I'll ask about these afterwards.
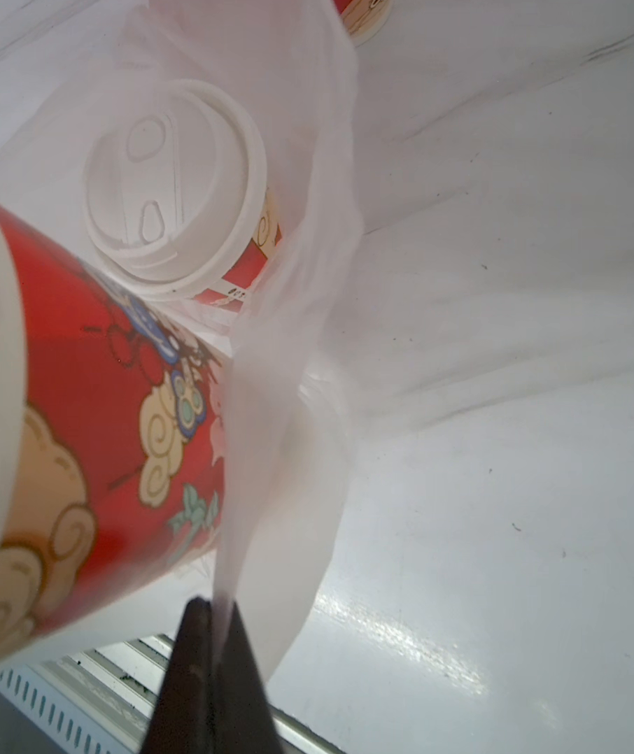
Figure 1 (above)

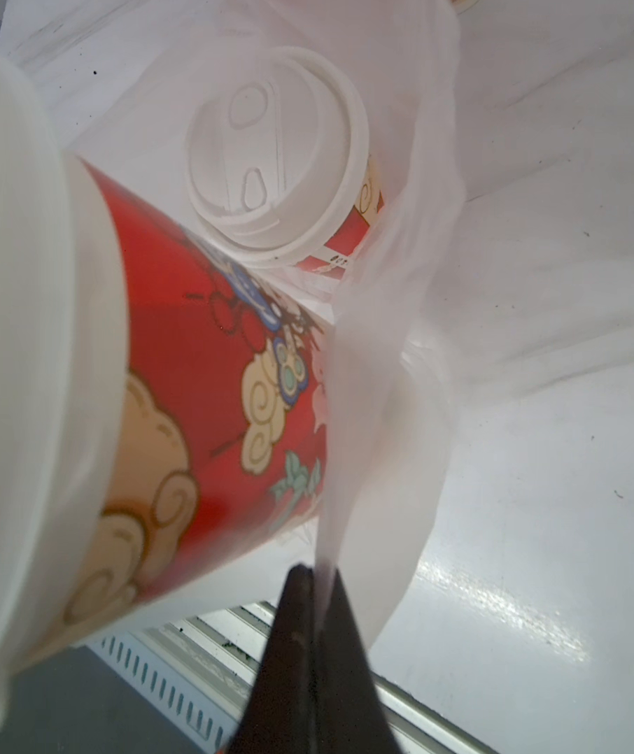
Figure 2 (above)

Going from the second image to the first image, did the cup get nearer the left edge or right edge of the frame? left edge
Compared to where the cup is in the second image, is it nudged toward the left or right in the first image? left
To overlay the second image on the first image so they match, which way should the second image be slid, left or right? left
